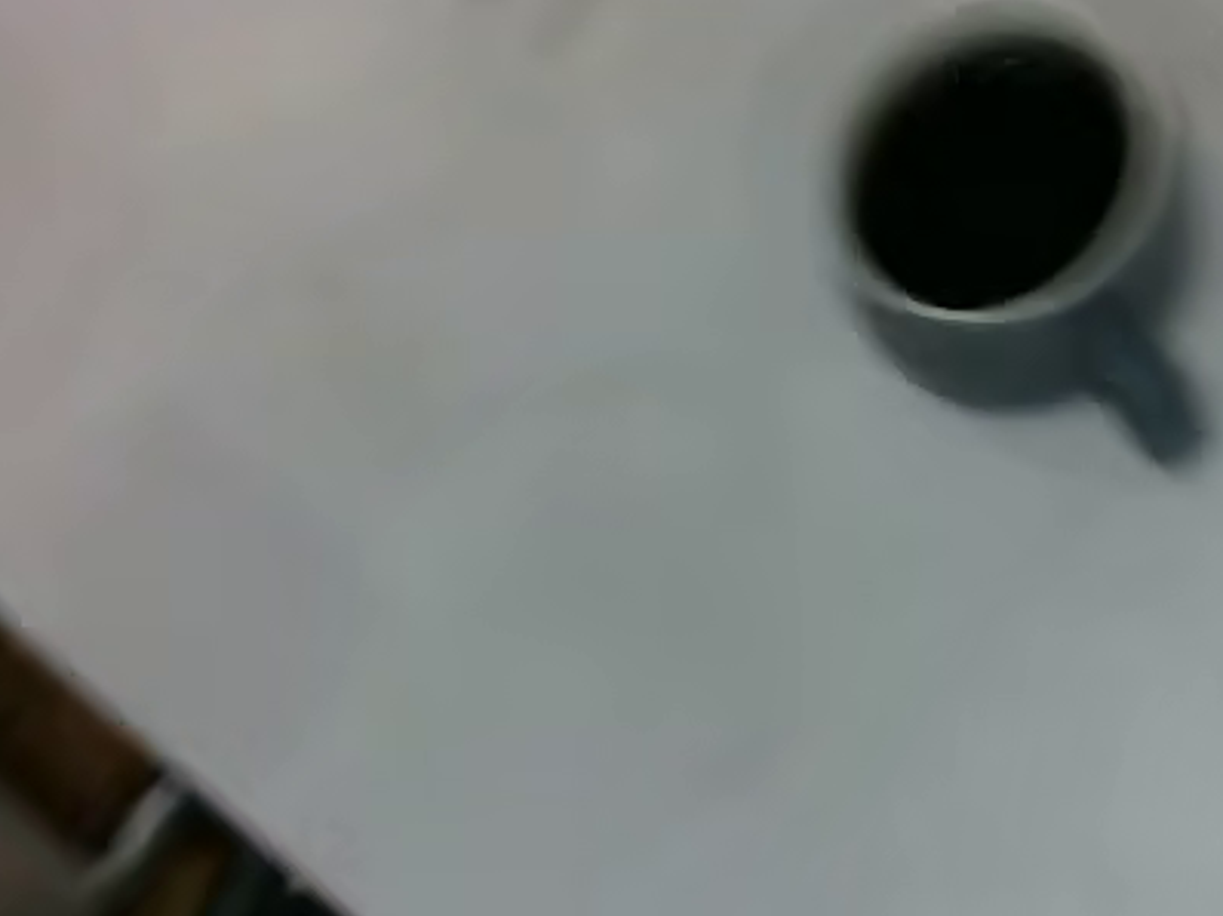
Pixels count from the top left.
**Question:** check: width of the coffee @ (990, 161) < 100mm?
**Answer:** yes

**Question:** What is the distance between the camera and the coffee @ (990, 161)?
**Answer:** It's about 48.8cm away.

